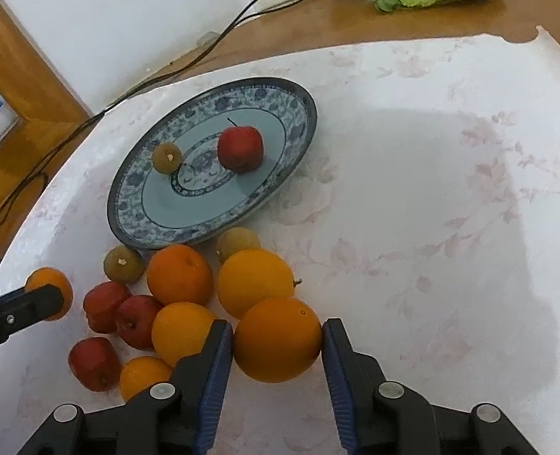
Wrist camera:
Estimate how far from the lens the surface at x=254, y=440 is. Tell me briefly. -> The distance between the lens and the surface at x=254, y=440 is 12.6 centimeters.
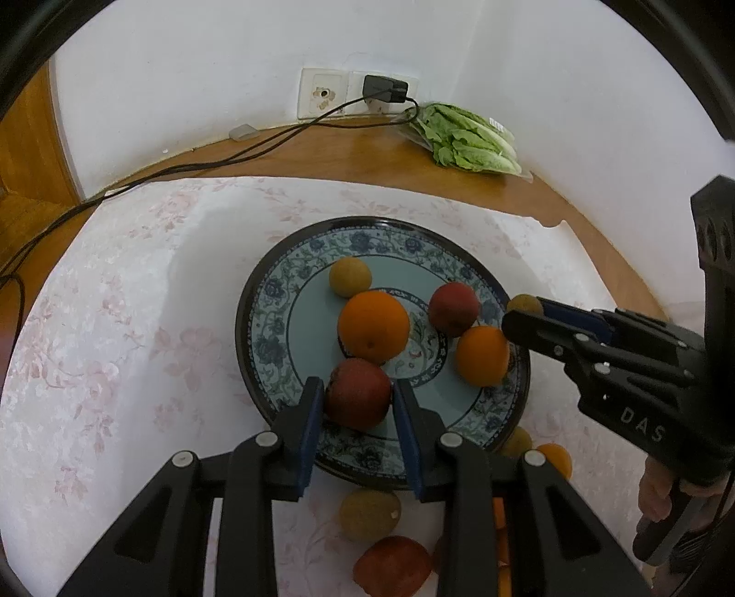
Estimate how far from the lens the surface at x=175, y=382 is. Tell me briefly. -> The distance between the lens and the surface at x=175, y=382 is 12.6 centimeters.
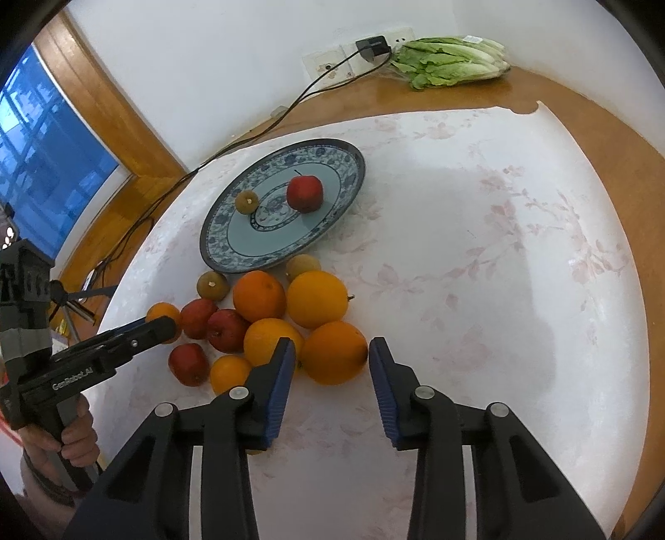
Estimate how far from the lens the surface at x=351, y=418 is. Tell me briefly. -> The distance between the lens and the surface at x=351, y=418 is 12.3 centimeters.
